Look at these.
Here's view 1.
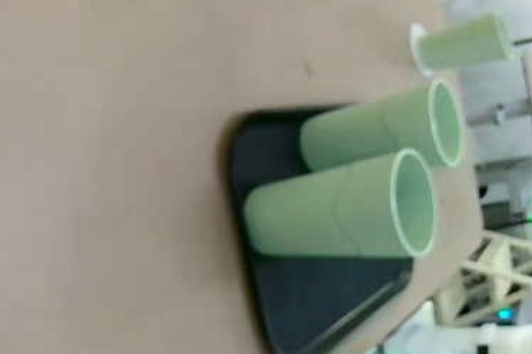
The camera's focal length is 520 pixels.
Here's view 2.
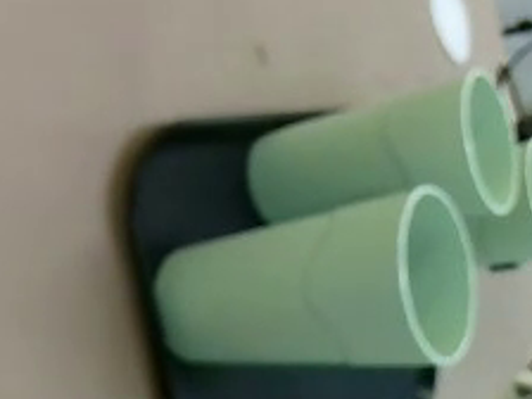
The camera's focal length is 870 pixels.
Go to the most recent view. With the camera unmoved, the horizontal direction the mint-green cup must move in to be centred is left.
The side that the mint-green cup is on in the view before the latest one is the right.
